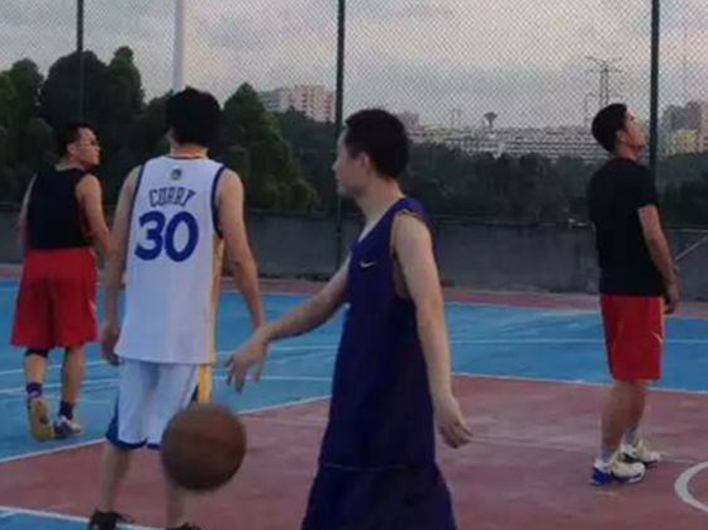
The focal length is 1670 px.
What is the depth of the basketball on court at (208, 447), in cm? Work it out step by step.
Opposite edges: (203, 402), (203, 493)
Actual span ≈ 29.0 cm
Apparent span = 493 - 402 = 91 px
Depth = focal length × actual span / apparent span = 1670 × 29.0 / 91 = 532.2 cm
